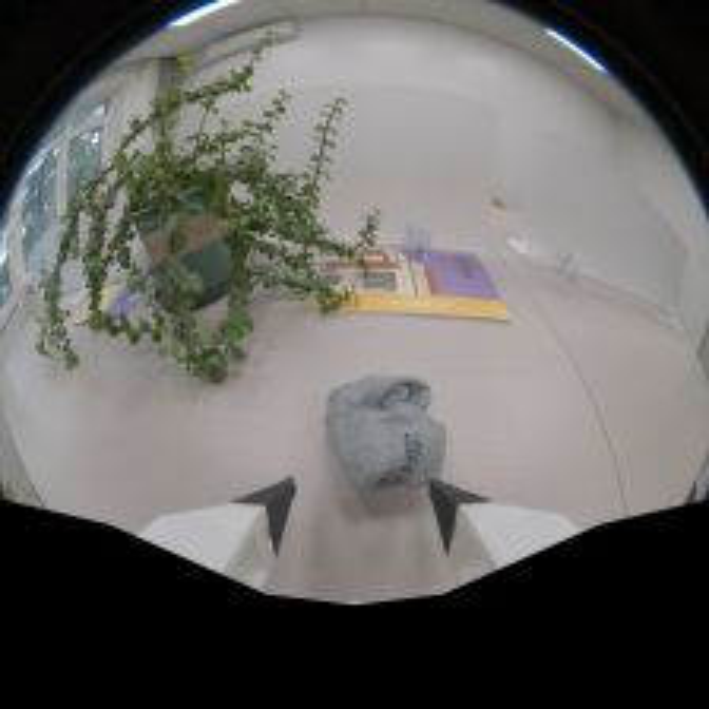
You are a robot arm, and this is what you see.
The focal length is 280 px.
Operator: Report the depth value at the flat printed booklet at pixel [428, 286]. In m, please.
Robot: The depth is 0.372 meters.
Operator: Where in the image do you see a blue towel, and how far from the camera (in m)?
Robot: I don't see any blue towel in this image.
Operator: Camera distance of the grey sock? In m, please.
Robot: 0.167 meters, roughly.
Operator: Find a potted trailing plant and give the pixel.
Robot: [191, 254]
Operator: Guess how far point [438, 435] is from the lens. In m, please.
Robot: 0.163 meters.
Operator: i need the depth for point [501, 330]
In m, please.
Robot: I'd say 0.311 meters.
